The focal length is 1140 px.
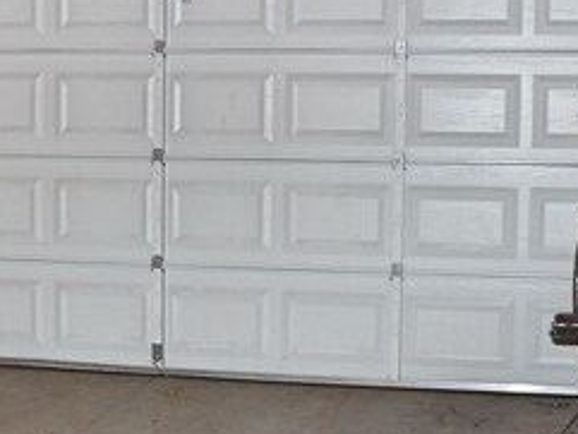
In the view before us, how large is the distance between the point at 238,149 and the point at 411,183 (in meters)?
0.93

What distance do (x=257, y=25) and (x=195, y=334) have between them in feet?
5.54

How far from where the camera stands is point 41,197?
6.30 metres

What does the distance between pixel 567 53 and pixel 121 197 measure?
2458 millimetres

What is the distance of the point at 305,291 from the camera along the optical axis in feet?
19.8

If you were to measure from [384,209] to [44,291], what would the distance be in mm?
1951

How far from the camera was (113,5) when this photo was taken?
6.13 meters

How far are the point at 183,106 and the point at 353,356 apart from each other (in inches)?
63.2

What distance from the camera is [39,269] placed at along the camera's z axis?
6.33m

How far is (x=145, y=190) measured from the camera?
6179 mm

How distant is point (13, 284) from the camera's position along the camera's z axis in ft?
20.9

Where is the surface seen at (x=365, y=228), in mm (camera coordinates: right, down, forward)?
(398, 61, 5988)

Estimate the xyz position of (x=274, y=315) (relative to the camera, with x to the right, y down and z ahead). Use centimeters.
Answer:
(-8, 52, 608)

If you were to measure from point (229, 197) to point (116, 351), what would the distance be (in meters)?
1.06

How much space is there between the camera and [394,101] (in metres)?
5.91

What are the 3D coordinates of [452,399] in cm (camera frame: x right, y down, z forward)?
(83, 93, 593)

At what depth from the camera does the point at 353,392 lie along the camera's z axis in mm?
6031

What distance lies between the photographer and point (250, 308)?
6.11 meters
